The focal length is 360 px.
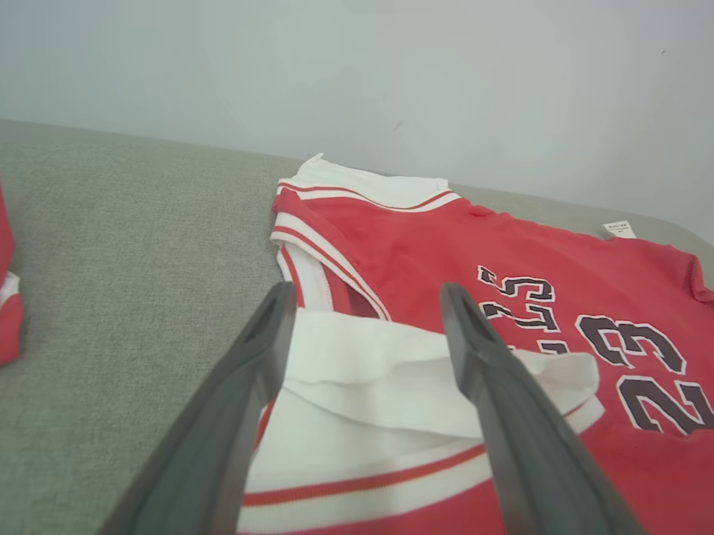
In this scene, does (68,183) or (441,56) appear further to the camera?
(441,56)

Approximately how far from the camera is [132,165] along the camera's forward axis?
0.877 ft

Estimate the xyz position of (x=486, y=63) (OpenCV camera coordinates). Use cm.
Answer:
(18.1, -28.7, 51.1)

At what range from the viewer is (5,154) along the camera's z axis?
0.24 meters

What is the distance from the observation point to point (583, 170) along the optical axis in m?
0.66

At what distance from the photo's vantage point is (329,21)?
442mm

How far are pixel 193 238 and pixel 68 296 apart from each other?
7.1cm

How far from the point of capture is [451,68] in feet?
1.66

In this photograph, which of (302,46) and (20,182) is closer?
(20,182)

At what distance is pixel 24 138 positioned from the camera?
268 millimetres

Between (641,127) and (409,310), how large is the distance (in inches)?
27.14

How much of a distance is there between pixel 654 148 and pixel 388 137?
1.715 feet

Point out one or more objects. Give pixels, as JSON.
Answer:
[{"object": "folded white sleeve", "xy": [399, 372]}]

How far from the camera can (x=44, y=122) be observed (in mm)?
439

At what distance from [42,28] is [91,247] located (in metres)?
0.38

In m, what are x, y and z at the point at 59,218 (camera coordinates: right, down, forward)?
(-0.170, -0.028, 0.201)

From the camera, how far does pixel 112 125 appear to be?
1.506 feet

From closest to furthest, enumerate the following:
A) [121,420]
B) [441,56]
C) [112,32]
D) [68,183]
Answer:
[121,420] < [68,183] < [112,32] < [441,56]
